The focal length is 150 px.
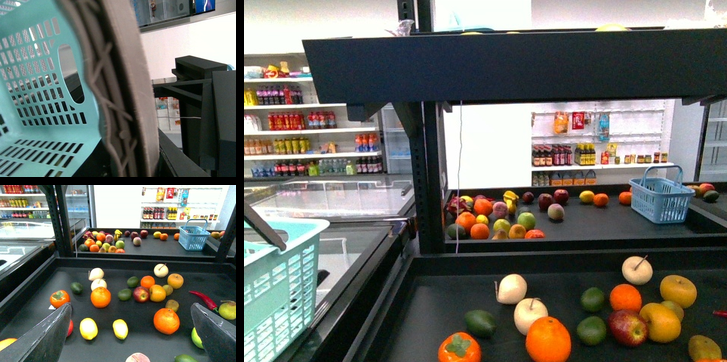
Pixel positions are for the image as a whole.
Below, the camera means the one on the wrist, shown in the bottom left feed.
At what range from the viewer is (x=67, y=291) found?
82.0 centimetres

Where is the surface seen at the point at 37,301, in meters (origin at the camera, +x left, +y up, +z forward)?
(0.415, -0.133, 0.755)

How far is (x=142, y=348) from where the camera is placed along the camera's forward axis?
0.535 m

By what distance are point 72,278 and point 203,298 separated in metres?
0.755

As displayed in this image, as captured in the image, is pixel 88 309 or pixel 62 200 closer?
pixel 88 309

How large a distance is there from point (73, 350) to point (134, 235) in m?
1.289

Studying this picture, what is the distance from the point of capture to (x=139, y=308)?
701mm

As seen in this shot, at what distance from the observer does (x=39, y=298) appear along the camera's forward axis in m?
0.775

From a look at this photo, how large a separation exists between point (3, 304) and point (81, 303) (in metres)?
0.328

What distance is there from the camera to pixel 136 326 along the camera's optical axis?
0.612 metres

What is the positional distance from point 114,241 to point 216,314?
1128 millimetres

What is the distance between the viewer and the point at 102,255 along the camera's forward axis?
1123 mm

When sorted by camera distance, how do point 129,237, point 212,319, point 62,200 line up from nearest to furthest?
point 212,319
point 62,200
point 129,237

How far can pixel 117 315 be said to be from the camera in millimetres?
669

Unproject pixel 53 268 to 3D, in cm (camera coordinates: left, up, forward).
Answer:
(44.0, 4.4, 100.1)

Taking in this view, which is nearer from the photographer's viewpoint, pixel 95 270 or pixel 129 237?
pixel 95 270

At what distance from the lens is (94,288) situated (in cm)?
75.9
